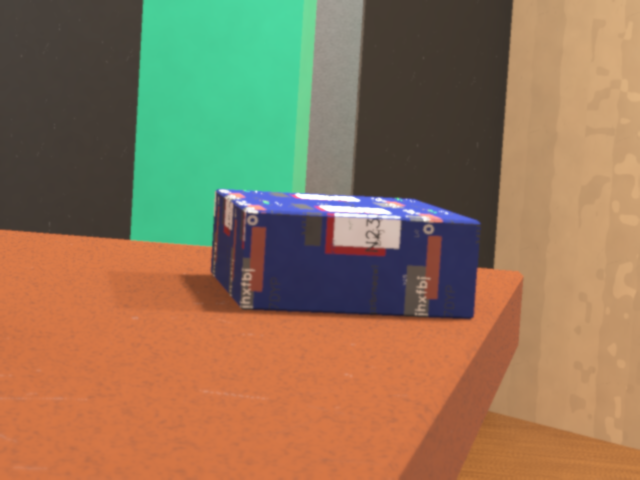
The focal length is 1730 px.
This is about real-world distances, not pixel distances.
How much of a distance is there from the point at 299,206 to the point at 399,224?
0.111ft

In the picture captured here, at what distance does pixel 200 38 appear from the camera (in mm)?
2279

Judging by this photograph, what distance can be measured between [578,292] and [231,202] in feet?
12.24

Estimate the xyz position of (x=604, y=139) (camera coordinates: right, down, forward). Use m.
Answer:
(0.680, -0.240, 4.121)

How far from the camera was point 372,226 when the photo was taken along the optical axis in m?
0.49

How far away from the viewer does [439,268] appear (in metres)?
0.49

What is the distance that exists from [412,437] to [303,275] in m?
0.17

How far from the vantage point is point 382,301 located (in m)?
0.49

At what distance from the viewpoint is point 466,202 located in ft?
14.18

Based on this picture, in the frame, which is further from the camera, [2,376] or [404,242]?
[404,242]

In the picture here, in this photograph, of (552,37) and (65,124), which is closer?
(65,124)

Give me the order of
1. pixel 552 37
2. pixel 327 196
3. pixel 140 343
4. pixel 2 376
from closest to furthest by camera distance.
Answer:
pixel 2 376, pixel 140 343, pixel 327 196, pixel 552 37

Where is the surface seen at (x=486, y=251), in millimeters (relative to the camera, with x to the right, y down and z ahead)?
(423, 29, 4385)

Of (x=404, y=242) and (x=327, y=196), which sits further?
(x=327, y=196)

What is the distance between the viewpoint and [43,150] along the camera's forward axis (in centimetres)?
353.8

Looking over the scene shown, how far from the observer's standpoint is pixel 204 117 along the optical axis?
228.6 cm

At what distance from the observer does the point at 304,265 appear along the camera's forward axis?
0.48m

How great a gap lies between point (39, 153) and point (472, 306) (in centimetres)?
310.8

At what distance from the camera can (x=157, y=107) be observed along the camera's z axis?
2296 millimetres

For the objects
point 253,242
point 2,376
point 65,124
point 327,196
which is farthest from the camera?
point 65,124

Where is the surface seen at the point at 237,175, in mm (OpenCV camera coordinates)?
(-109, -85, 2284)

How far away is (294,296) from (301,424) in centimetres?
16.3

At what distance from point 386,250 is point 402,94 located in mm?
3680
